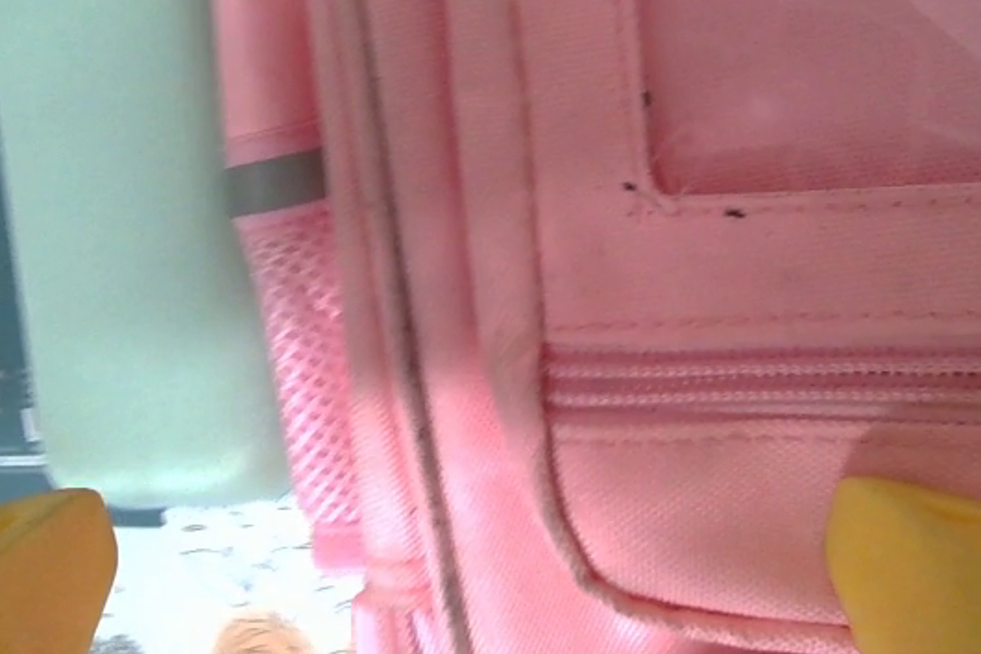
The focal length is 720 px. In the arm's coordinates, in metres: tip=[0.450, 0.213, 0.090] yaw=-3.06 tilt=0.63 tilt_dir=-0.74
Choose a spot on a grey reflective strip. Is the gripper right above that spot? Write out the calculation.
Grey reflective strip: pixel (263, 187)
Where the gripper would land: (516, 481)
Gap right in the picture ≈ -0.045 m
Gap up in the picture ≈ 0.047 m
Picture right, in the arm's axes = (cos(yaw), sin(yaw)) = (cos(-3.06), sin(-3.06)) = (-0.997, -0.082)
Picture up, in the arm's axes = (-sin(yaw), cos(yaw)) = (0.082, -0.997)
Move = gap right × picture right + gap up × picture up = -0.045 × (-0.997, -0.082) + 0.047 × (0.082, -0.997) = (0.049, -0.043) m
New position = tip + move = (0.450, 0.213) + (0.049, -0.043) = (0.499, 0.170) m
Distance to move = √(0.049² + (-0.043)²) = 0.065 m
Lined up (within 0.02 m)? 0.065 ≥ 0.02, so no
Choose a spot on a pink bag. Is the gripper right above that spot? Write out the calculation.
Pink bag: pixel (673, 78)
Where the gripper would land: (516, 481)
Gap right in the picture ≈ 0.024 m
Gap up in the picture ≈ 0.058 m
Picture right, in the arm's axes = (cos(yaw), sin(yaw)) = (cos(-3.06), sin(-3.06)) = (-0.997, -0.082)
Picture up, in the arm's axes = (-sin(yaw), cos(yaw)) = (0.082, -0.997)
Move = gap right × picture right + gap up × picture up = 0.024 × (-0.997, -0.082) + 0.058 × (0.082, -0.997) = (-0.019, -0.060) m
New position = tip + move = (0.450, 0.213) + (-0.019, -0.060) = (0.431, 0.153) m
Distance to move = √((-0.019)² + (-0.060)²) = 0.063 m
Lined up (within 0.02 m)? 0.063 ≥ 0.02, so no
